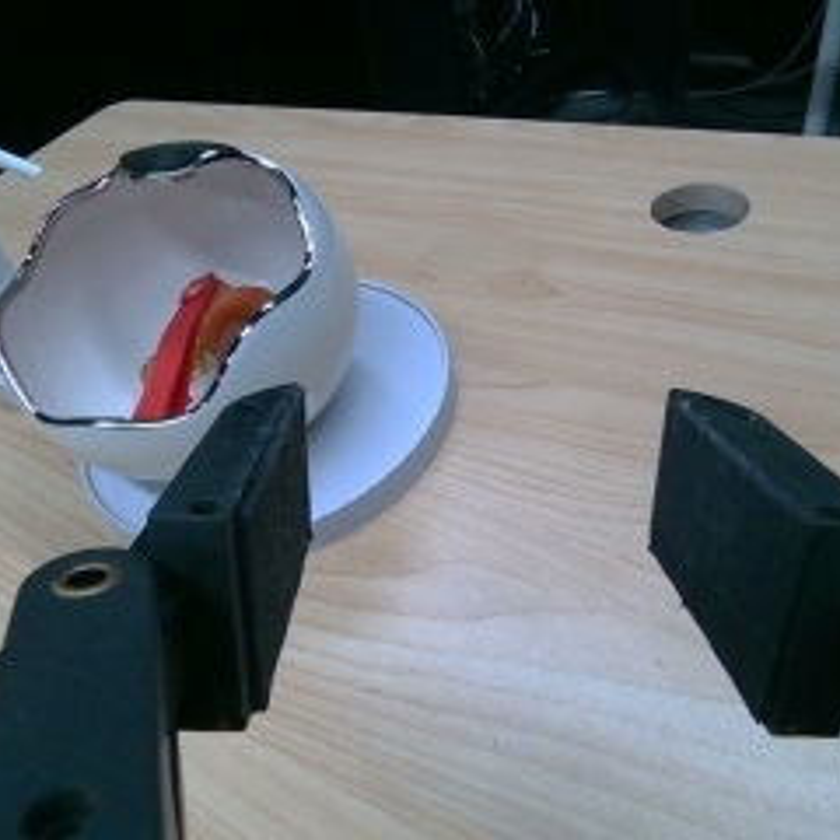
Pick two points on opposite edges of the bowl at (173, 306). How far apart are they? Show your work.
Real size ≈ 13.1 cm
Edges: (2, 374), (339, 237)
Size in the image = √((339 - 2)² + (374 - 237)²) = 364 px
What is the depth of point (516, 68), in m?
1.817
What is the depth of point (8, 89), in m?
1.056
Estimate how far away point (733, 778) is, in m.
0.207
